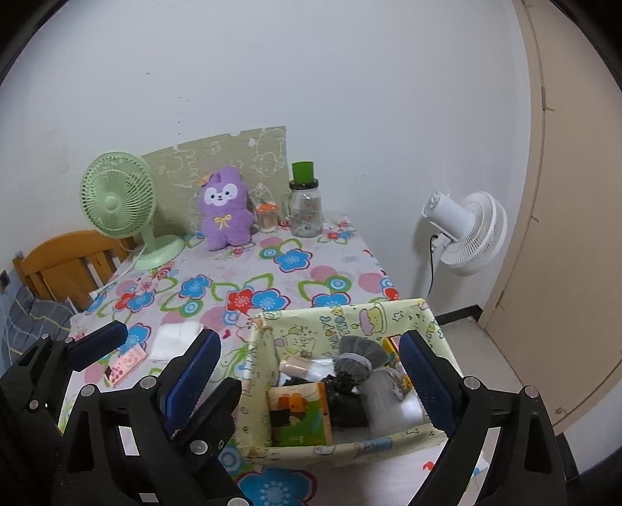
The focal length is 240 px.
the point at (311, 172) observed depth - 20.9in
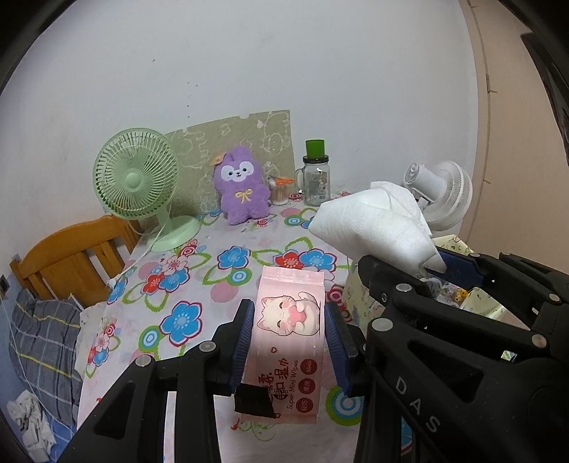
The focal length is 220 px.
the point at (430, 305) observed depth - 2.5in
